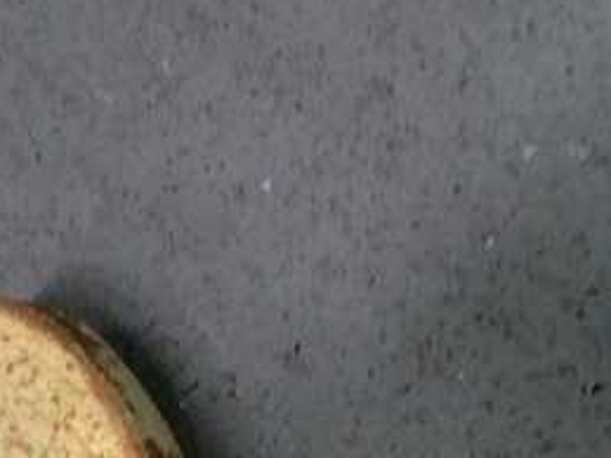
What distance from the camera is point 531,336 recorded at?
9.42 inches

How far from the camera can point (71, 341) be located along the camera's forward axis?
0.246 meters

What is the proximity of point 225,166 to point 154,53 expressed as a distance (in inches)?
2.04

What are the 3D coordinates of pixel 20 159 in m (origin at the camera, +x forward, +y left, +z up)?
(0.323, 0.101, 0.024)

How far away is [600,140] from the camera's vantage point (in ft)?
0.794

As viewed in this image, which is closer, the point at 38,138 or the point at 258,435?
the point at 258,435

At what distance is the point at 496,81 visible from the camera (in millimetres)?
256

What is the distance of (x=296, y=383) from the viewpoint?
262mm

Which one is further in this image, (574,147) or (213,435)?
(213,435)

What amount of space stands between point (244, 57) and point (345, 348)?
0.315 ft

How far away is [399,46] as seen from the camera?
10.61 inches

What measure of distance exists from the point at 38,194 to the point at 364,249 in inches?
4.78

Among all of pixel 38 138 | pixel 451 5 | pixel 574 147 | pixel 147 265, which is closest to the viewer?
pixel 574 147

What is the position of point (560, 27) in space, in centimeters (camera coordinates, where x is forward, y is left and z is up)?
(25.2, -6.6, 5.3)

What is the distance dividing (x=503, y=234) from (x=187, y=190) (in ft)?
0.319

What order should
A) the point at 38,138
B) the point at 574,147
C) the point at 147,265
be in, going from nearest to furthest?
the point at 574,147, the point at 147,265, the point at 38,138

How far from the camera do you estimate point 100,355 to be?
24.7cm

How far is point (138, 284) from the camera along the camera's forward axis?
290 mm

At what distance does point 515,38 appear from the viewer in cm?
25.6

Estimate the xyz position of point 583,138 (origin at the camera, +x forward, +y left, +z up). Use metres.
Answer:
(0.244, -0.069, 0.023)

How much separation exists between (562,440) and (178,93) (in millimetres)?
152

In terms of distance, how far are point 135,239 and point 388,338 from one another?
3.50 inches

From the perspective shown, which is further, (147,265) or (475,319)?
(147,265)
